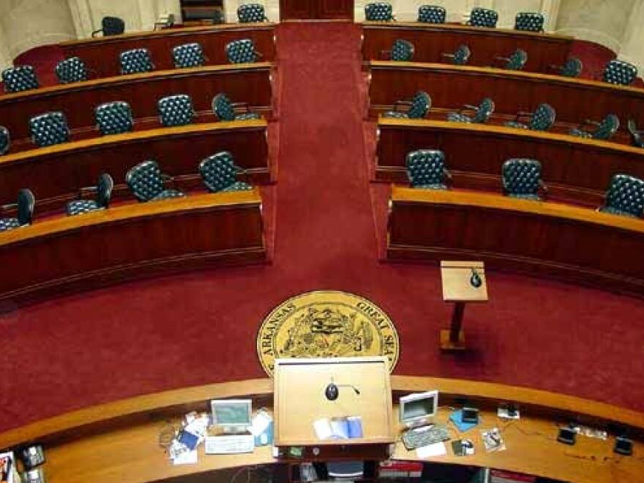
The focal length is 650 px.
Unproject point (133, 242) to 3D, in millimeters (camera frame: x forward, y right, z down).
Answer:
(6020, -1743, 10)

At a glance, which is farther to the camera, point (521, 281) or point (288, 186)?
point (288, 186)

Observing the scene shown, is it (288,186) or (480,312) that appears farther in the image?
(288,186)

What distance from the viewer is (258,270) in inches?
248

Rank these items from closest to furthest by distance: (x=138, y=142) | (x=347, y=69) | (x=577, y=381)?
1. (x=577, y=381)
2. (x=138, y=142)
3. (x=347, y=69)

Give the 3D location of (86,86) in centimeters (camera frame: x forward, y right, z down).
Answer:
(778, -281, -185)

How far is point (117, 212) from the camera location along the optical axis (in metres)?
5.86

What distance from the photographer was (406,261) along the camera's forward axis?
6379mm

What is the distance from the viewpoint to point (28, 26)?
10.8 metres

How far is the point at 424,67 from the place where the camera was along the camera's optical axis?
806 centimetres

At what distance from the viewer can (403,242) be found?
6.31 metres

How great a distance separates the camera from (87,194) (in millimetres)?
6965

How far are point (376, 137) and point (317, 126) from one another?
861 mm

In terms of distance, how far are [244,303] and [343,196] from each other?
1.86 metres

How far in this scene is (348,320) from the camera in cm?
573

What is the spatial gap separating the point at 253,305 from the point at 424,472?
215cm

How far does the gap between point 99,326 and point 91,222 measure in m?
0.92

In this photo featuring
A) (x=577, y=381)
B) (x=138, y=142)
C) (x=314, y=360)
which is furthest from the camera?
(x=138, y=142)

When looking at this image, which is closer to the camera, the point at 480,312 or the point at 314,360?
the point at 314,360

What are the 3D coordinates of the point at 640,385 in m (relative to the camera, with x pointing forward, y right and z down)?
(5.26, 2.57, 1.16)

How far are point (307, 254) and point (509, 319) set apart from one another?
6.58ft

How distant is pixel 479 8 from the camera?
10.8 metres

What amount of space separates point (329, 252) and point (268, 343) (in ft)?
4.22
